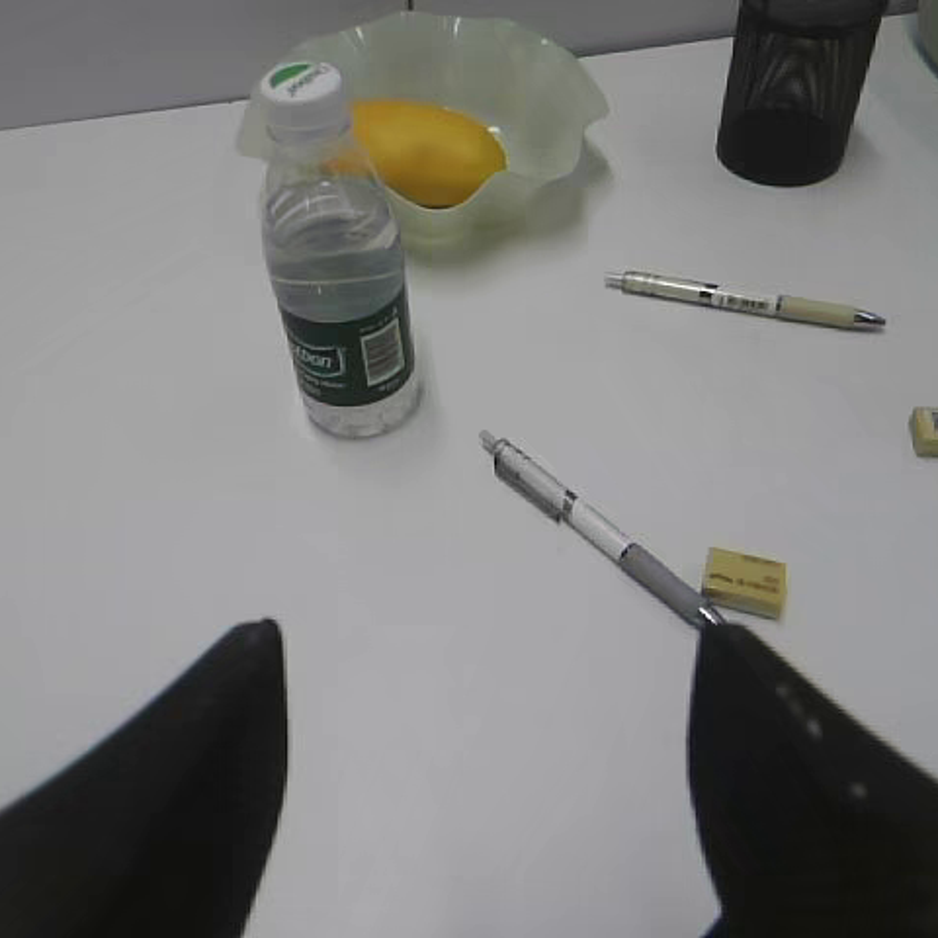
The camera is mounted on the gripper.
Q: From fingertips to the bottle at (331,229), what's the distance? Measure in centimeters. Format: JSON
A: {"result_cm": 29.1}
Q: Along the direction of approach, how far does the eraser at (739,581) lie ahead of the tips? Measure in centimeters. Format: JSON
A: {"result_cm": 24.9}
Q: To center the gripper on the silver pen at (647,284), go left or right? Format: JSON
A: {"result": "right"}
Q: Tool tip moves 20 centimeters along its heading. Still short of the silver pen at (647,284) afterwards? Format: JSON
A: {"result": true}
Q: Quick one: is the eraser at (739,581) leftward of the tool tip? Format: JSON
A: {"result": false}
